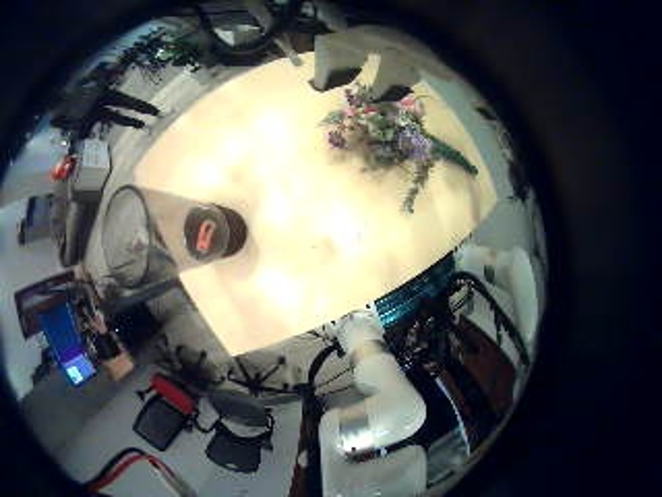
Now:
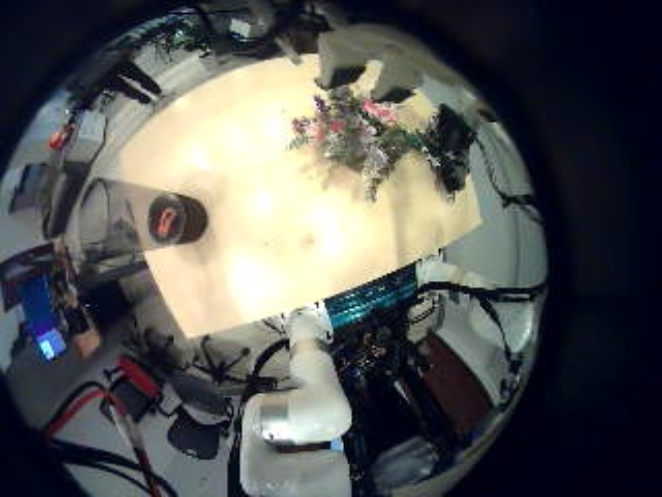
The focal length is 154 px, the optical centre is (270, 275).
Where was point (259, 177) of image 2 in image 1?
[294, 180]
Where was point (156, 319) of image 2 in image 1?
[188, 336]
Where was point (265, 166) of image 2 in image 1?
[299, 169]
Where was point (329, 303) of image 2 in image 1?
[380, 303]
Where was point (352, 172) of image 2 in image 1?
[383, 167]
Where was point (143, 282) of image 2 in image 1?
[173, 300]
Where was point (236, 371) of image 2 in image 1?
[273, 381]
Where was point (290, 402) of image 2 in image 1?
[369, 411]
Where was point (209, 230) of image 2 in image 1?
[250, 241]
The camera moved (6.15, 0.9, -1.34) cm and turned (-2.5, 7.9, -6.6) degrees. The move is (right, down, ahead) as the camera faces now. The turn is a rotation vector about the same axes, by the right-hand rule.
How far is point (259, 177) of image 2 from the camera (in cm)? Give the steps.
Match in image 1: (294, 180)
Lens distortion: too large to triangulate
Depth by eye ≈ 32.2 cm
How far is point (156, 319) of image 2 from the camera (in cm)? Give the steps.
Match in image 1: (188, 336)
Lens distortion: too large to triangulate
Depth by eye ≈ 142.4 cm
